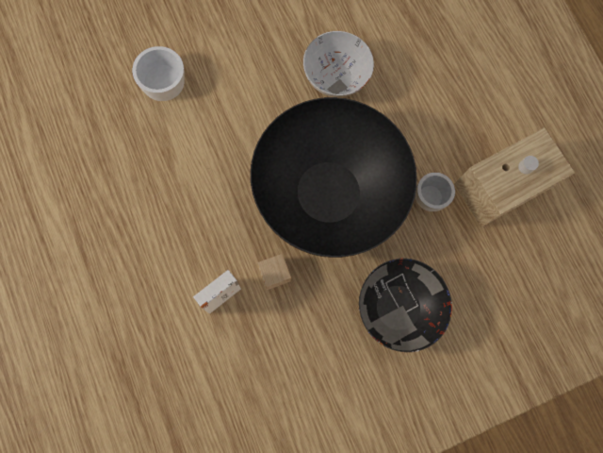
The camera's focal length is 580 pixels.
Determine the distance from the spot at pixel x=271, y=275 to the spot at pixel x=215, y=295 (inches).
3.6

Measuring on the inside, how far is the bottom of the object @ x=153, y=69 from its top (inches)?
1.4

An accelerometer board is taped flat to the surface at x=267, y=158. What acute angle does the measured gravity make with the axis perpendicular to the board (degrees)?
55

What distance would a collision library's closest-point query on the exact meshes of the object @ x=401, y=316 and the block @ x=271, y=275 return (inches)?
3.7

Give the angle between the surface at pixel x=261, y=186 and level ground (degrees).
57

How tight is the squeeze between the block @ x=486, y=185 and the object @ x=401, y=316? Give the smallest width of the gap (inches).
4.3

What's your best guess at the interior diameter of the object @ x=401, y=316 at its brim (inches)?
4.7

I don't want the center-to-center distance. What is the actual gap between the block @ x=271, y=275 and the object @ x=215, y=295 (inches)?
1.3

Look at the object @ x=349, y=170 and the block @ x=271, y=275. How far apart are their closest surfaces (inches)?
0.9

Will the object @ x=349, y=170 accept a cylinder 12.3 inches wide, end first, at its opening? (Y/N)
N

